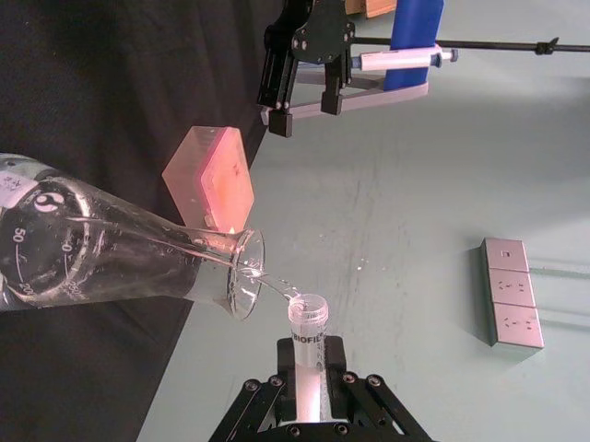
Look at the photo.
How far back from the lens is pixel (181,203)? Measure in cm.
38.2 cm.
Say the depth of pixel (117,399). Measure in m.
0.327 m.
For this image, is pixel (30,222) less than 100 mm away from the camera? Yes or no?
No.
